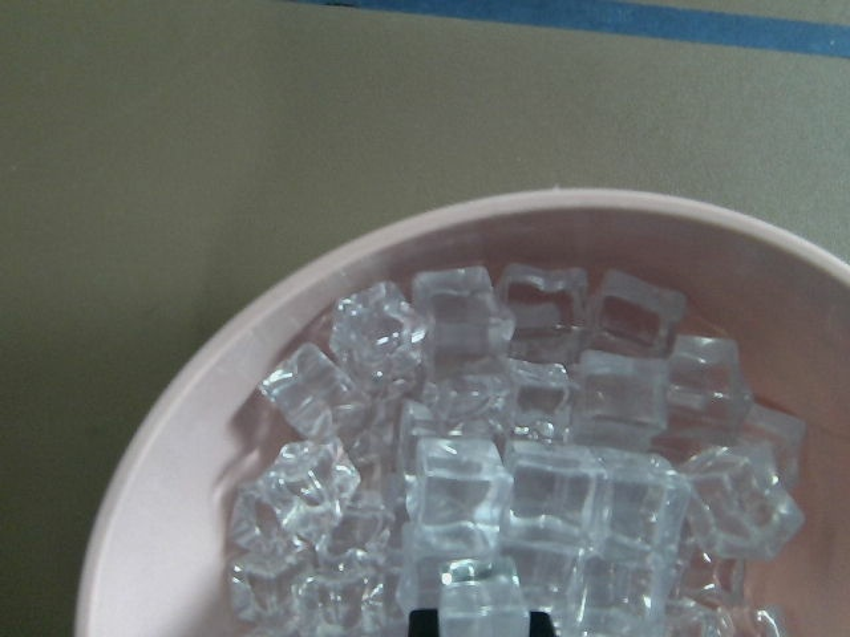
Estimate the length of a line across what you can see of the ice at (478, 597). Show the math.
Real span ≈ 2.0 cm
Opposite edges: (440, 597), (522, 597)
Span in the image = 522 − 440 = 82 px
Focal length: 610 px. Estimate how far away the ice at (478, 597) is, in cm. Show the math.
Depth = focal length × real span / span in the image = 610 × 2.0 / 82 = 14.9 cm
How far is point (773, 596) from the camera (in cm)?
18.6
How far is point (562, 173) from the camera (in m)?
0.209
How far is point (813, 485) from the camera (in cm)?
17.6
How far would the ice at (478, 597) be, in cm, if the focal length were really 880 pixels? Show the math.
Depth = focal length × real span / span in the image = 880 × 2.0 / 82 = 21.5 cm
